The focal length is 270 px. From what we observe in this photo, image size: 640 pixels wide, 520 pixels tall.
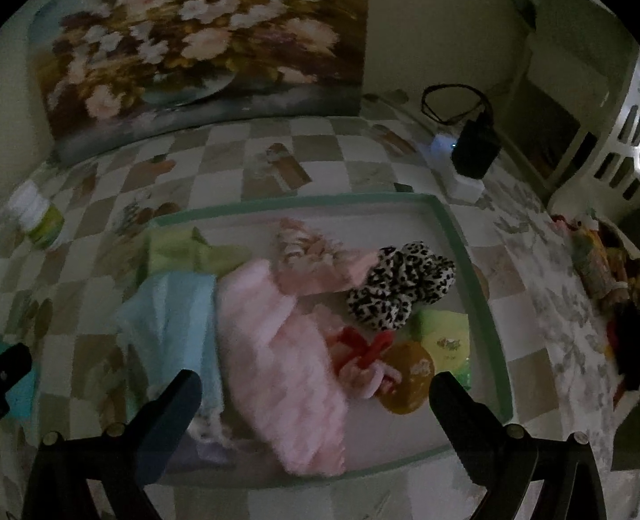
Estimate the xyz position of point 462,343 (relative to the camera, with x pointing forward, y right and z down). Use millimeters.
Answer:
(190, 115, 63)

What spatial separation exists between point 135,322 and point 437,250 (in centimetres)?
27.1

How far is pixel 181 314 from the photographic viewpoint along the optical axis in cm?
14.5

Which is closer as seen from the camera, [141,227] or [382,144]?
[141,227]

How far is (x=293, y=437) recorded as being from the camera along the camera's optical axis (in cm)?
13.7

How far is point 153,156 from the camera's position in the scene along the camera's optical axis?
1.122 ft

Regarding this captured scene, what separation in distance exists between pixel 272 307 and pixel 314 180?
18.4 cm

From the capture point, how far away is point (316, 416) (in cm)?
14.7

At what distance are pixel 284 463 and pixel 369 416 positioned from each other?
0.08 meters

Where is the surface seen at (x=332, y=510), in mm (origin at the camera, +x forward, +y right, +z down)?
(137, 11, 180)

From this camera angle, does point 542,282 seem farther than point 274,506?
Yes

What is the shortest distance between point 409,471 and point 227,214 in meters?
0.28

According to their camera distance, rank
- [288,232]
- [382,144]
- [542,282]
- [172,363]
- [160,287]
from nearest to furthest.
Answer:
[172,363], [160,287], [288,232], [542,282], [382,144]

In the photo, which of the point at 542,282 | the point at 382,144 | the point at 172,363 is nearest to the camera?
the point at 172,363

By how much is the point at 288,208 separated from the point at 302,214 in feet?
0.05

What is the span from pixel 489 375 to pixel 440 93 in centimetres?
52.7

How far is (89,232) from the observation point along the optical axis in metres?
0.26

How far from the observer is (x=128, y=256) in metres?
0.25

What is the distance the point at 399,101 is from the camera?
1.499 feet

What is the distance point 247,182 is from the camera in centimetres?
30.5

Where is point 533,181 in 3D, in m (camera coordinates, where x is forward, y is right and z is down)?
(0.396, 0.411, -0.167)

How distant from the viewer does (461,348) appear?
0.19 meters

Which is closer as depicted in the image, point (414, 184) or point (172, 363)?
point (172, 363)
